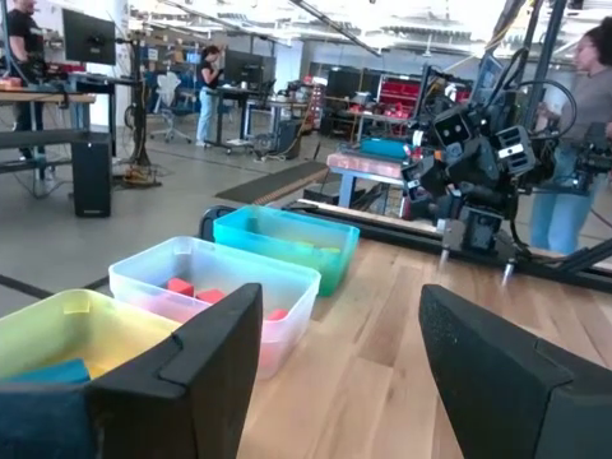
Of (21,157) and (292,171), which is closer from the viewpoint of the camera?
(21,157)

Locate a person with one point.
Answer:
(596,115)

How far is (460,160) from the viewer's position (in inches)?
24.07

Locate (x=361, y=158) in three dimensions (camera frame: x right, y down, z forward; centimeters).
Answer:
(23.8, -30.2, 176.9)

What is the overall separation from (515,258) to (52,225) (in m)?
3.089

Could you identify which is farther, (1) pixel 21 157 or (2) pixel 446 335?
(1) pixel 21 157

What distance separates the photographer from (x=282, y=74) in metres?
4.918

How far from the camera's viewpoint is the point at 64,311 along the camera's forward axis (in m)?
0.342

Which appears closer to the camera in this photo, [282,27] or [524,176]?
[524,176]

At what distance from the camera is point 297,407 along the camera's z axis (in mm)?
336

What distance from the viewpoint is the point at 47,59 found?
126.67 inches

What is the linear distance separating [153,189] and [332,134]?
2118 millimetres

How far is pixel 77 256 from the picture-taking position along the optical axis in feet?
8.228

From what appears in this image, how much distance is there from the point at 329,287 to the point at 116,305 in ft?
0.877

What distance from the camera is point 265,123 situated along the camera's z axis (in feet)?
16.825

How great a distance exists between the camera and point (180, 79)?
4941 millimetres

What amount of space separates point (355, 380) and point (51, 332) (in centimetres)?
26.2

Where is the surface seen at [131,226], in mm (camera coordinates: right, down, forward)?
(-1291, -24, 3076)
